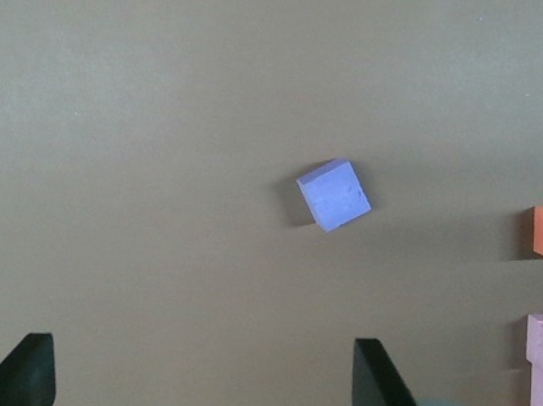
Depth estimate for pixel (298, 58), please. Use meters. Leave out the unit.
0.618
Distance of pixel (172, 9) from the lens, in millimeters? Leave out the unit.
595
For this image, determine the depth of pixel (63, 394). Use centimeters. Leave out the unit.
65.7
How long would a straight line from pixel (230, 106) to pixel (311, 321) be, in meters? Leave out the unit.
0.295
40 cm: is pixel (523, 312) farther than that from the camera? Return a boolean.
true
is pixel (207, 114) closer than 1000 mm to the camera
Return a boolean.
true
